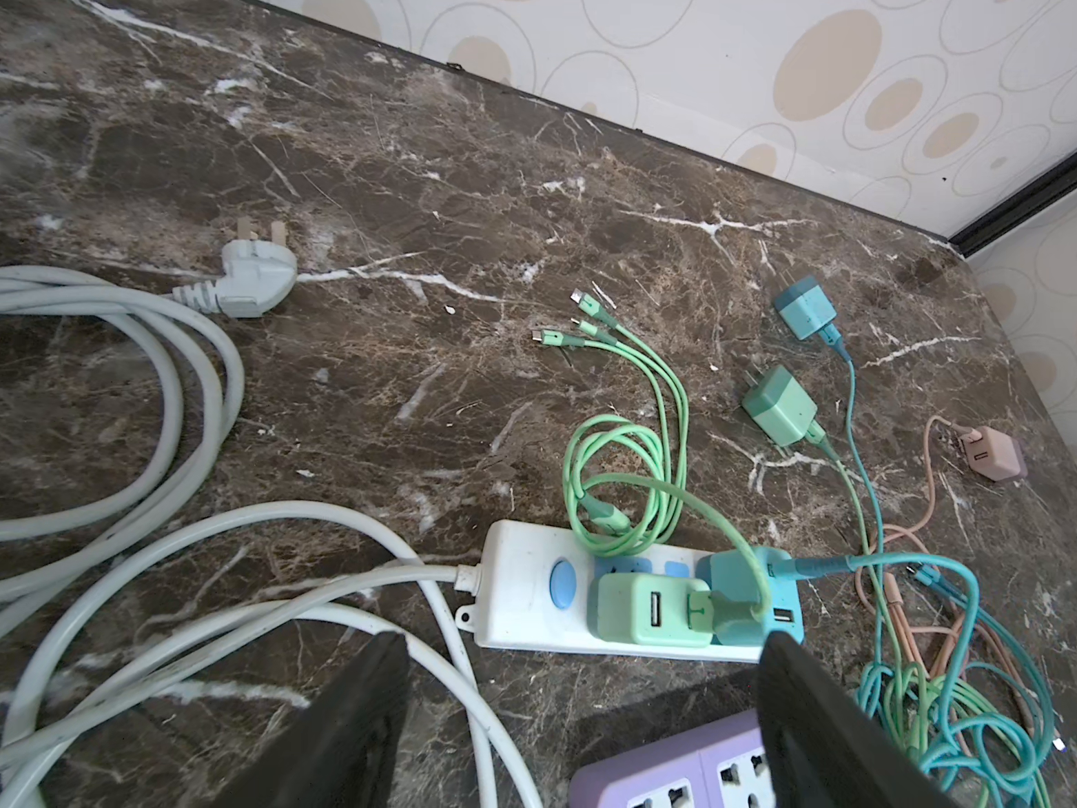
open gripper how much for the pink plug at pixel (992, 454) (cm)? Return JSON.
Answer:
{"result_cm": 4.7}
Depth reading at the loose teal plug at pixel (806, 307) (cm)? Return JSON.
Answer:
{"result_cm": 41.4}
which one closer to camera, the loose green plug at pixel (781, 404) or the pink plug at pixel (992, 454)? Return JSON.
Answer:
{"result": "loose green plug"}
